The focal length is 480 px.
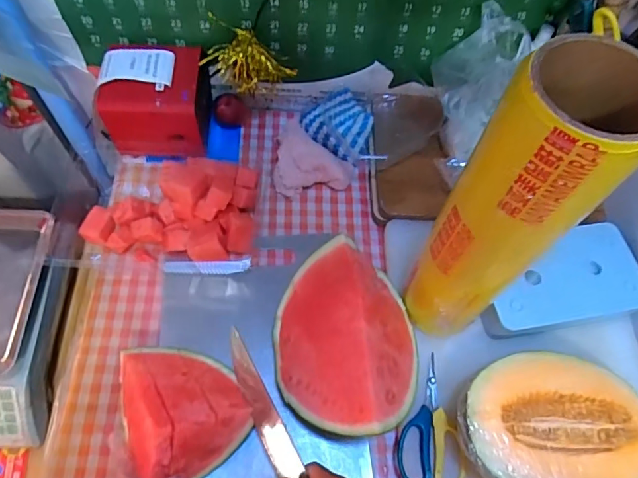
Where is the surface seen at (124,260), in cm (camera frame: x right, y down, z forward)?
(-25.5, 2.9, 62.5)

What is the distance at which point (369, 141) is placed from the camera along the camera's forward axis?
2.367ft

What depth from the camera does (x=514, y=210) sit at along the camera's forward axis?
0.336 metres

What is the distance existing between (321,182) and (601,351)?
1.395 ft

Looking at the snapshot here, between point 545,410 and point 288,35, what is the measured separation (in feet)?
1.831

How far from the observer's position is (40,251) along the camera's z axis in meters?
0.652

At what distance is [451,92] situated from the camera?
662mm

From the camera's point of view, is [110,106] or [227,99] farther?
[227,99]

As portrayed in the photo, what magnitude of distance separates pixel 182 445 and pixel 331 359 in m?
0.164

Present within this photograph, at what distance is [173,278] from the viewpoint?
1.993 feet

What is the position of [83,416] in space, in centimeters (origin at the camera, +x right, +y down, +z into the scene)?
(-26.3, 19.9, 53.1)

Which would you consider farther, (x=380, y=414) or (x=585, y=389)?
(x=585, y=389)

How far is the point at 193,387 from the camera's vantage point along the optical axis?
0.488 meters

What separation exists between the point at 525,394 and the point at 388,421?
0.151 m

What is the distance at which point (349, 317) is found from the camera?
49.1 centimetres

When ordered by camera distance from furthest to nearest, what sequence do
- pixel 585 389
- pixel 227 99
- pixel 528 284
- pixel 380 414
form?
1. pixel 227 99
2. pixel 528 284
3. pixel 585 389
4. pixel 380 414

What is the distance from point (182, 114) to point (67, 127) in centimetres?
22.2

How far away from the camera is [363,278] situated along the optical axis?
1.674 feet

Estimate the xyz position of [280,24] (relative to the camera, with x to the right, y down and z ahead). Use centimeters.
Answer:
(-5.2, -29.0, 64.3)

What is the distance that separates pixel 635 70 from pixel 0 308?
2.421 ft

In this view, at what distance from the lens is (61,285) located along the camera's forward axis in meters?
0.707

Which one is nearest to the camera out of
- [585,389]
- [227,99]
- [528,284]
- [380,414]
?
[380,414]

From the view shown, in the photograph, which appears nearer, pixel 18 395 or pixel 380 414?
pixel 380 414
